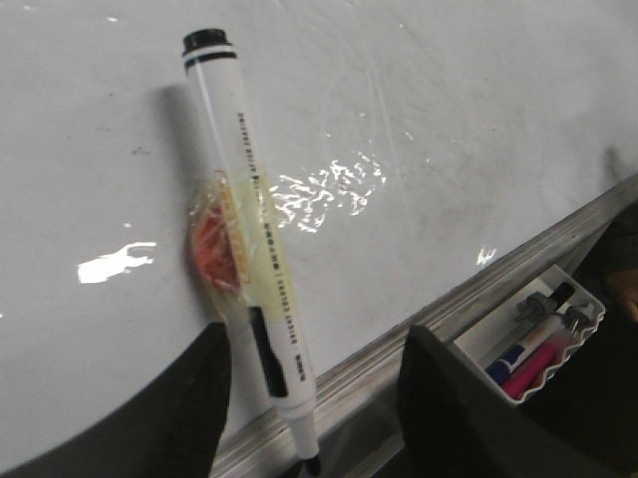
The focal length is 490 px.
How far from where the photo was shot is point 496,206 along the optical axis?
280 millimetres

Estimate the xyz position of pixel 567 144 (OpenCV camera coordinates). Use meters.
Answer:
(0.173, -0.052, 0.346)

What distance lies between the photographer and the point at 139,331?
147mm

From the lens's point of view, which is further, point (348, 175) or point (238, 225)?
point (348, 175)

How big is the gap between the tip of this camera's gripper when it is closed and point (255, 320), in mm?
37

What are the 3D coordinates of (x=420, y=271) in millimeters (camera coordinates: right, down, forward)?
(47, 25, 232)

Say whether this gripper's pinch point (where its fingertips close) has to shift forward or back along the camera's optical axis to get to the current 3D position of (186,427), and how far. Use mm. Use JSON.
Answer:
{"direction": "back", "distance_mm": 38}

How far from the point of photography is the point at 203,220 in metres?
0.156

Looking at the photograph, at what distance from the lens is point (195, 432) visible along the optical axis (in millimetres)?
85

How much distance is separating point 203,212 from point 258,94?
0.052 metres

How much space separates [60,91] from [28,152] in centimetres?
2.0

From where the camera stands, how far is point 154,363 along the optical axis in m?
0.150

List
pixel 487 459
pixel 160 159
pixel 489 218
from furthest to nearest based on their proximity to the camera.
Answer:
pixel 489 218, pixel 160 159, pixel 487 459

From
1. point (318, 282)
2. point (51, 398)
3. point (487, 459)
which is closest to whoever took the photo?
point (487, 459)

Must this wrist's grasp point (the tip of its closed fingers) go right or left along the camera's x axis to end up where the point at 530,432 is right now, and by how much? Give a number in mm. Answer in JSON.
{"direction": "right", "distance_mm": 32}

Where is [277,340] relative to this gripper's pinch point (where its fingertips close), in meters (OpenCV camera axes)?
(-0.012, 0.003, 0.032)

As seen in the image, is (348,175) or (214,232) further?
(348,175)

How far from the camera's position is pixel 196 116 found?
6.46 inches

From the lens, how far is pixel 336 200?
201 millimetres

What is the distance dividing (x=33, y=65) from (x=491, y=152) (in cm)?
22.9

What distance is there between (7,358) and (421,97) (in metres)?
0.199

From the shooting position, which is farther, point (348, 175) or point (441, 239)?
point (441, 239)

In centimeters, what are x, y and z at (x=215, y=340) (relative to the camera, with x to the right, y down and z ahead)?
(-2.1, 2.5, 10.0)

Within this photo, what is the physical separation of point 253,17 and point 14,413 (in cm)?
14.6

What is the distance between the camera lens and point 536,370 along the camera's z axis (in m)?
0.446

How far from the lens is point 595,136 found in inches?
14.93

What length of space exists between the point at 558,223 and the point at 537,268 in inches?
1.98
